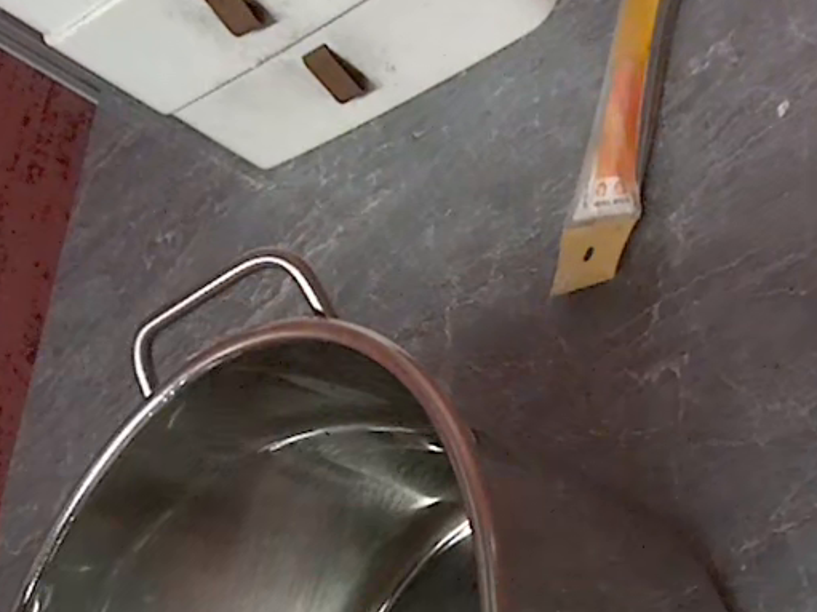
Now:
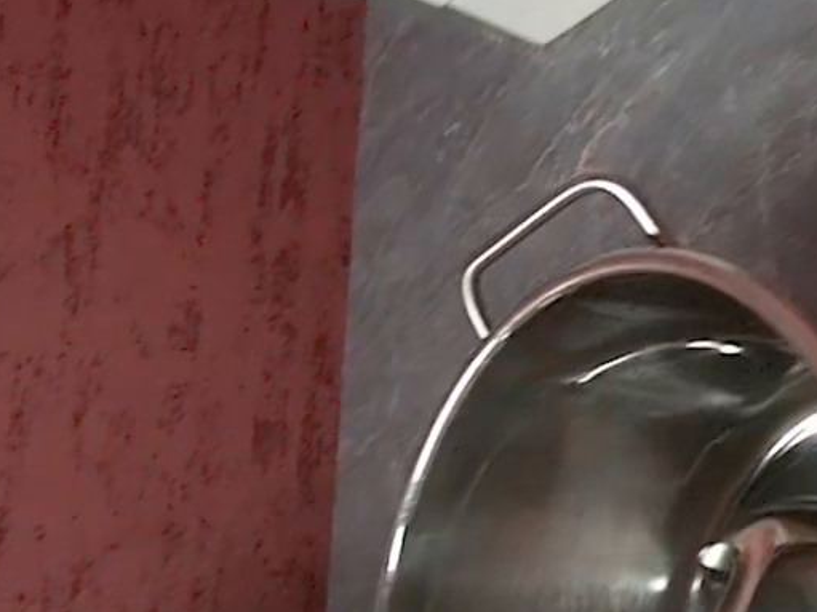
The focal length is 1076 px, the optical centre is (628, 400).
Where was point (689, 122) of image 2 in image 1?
[392, 252]
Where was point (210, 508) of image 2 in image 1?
out of view
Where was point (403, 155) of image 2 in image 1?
[111, 258]
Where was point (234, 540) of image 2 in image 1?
out of view
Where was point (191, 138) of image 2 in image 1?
out of view
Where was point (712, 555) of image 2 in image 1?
out of view
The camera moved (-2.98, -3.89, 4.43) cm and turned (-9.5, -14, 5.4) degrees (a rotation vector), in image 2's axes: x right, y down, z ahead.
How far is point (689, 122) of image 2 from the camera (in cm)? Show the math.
In image 1: (392, 252)
Lens distortion: small, but non-square pixels can throw off triangulation
Depth by eye ~ 58.3 cm
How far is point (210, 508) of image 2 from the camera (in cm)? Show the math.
In image 1: out of view, so can't triangulate
Depth by eye ~ 83.6 cm
